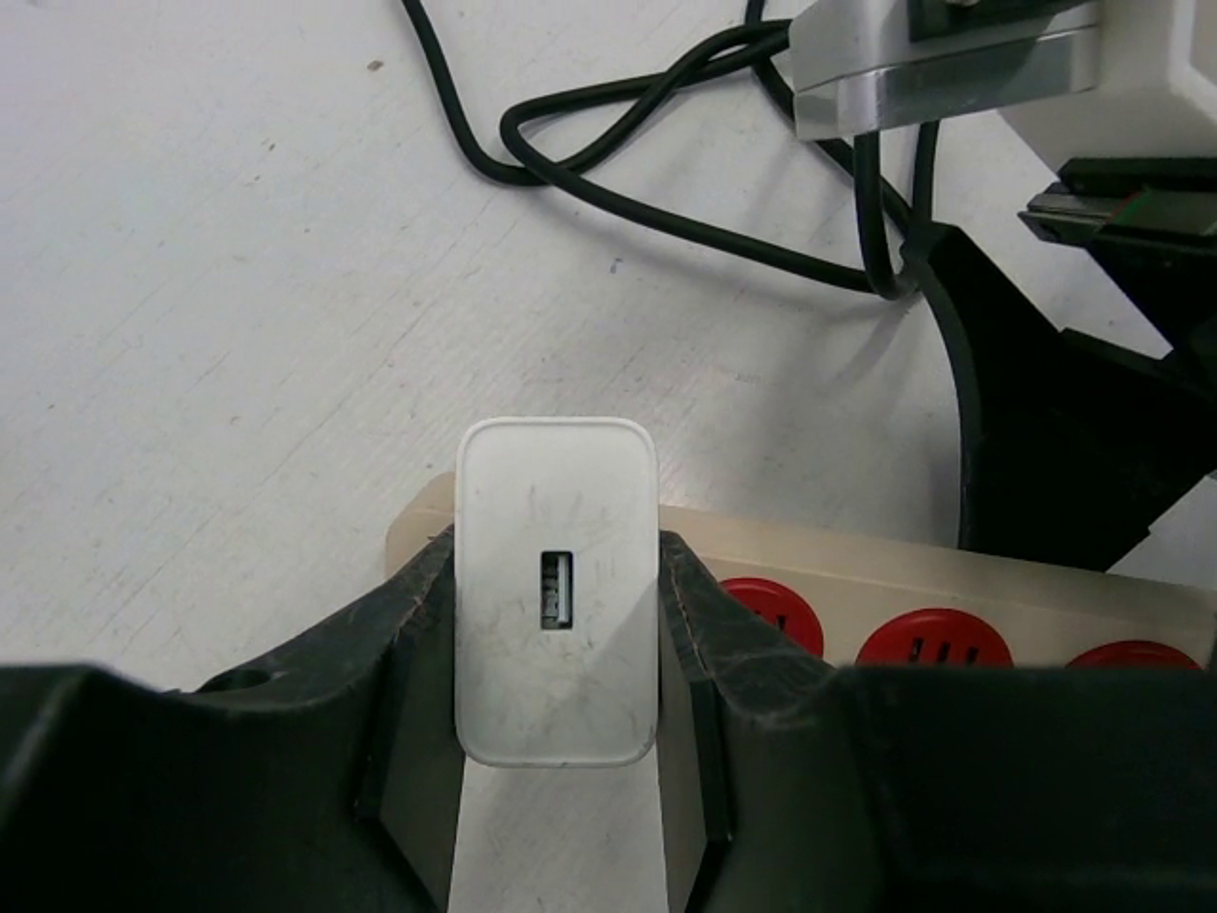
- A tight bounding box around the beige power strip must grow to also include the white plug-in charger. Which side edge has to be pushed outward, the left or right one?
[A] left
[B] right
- A
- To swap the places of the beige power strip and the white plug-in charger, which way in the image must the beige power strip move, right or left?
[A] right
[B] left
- B
